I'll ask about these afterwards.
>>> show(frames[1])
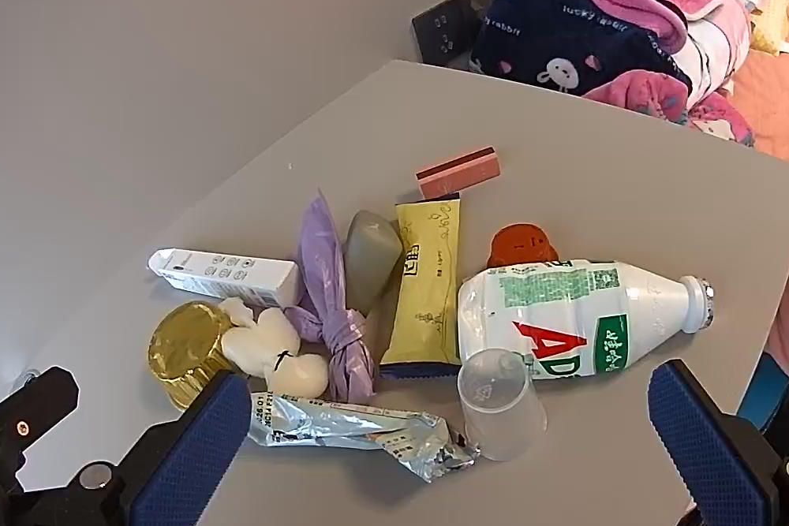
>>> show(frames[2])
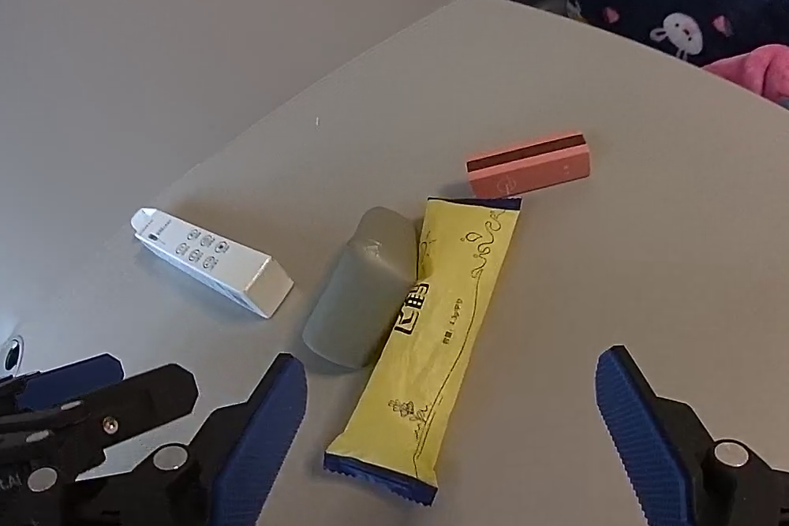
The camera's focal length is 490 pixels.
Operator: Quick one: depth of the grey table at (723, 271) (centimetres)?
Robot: 19.8 cm
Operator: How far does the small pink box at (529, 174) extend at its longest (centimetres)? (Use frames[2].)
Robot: 6.6 cm
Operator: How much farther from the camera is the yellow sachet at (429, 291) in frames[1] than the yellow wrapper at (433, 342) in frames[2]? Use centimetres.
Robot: 9.8 cm
